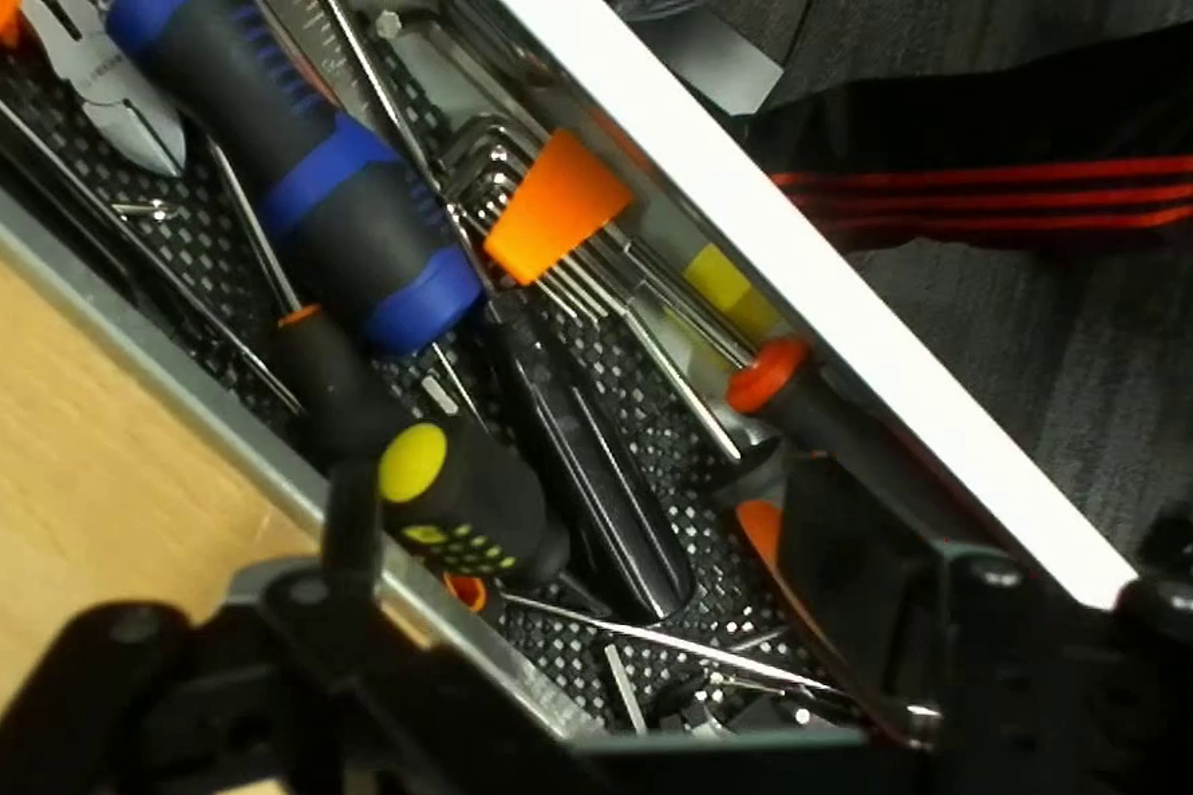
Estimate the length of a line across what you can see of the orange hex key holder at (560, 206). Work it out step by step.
Real span ≈ 3.1 cm
Edges: (519, 182), (580, 244)
Span in the image = √((580 − 519)² + (244 − 182)²) = 87 px
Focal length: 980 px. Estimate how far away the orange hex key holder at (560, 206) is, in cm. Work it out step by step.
Depth = focal length × real span ÷ span in the image = 980 × 3.1 ÷ 87 = 34.9 cm
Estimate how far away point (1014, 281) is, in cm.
132.9
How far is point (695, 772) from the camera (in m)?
0.089
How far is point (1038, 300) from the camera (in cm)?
133.6
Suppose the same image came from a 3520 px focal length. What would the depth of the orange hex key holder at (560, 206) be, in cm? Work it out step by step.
Depth = focal length × real span ÷ span in the image = 3520 × 3.1 ÷ 87 = 125.4 cm
